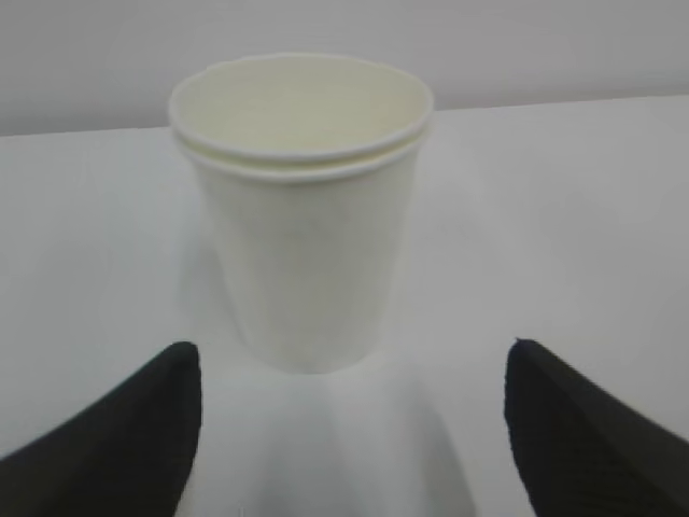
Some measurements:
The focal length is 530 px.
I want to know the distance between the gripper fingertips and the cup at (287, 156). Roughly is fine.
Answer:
Roughly 0.05 m
